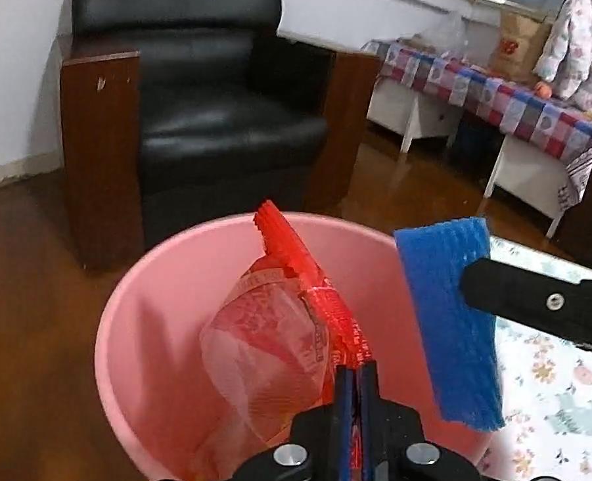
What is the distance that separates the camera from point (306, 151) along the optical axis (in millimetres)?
1147

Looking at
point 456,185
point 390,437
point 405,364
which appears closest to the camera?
point 390,437

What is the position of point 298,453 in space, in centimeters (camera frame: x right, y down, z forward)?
(-0.1, 4.4, 7.5)

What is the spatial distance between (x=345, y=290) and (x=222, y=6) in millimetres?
1338

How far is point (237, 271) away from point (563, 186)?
1556 millimetres

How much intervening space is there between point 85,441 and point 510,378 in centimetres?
70.2

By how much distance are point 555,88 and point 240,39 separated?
1427mm

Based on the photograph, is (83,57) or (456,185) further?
(456,185)

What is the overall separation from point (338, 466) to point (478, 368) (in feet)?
0.29

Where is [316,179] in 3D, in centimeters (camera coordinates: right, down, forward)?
(6.2, -19.2, 127.2)

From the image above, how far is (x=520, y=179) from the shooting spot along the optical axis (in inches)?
60.85

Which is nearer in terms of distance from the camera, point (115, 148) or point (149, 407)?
point (149, 407)

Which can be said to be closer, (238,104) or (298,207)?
(238,104)

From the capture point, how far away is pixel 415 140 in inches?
85.53

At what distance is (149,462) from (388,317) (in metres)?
0.21

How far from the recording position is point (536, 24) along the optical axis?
1473mm

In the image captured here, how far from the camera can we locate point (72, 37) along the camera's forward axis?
41.27 inches

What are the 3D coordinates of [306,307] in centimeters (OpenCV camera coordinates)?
(0.3, 2.1, 12.8)

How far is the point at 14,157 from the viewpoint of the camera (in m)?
1.30

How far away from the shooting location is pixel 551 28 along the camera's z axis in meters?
1.45

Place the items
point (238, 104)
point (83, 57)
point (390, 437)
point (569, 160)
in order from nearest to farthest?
1. point (390, 437)
2. point (83, 57)
3. point (238, 104)
4. point (569, 160)

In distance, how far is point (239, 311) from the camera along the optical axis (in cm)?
14.7

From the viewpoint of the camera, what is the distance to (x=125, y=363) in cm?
20.0
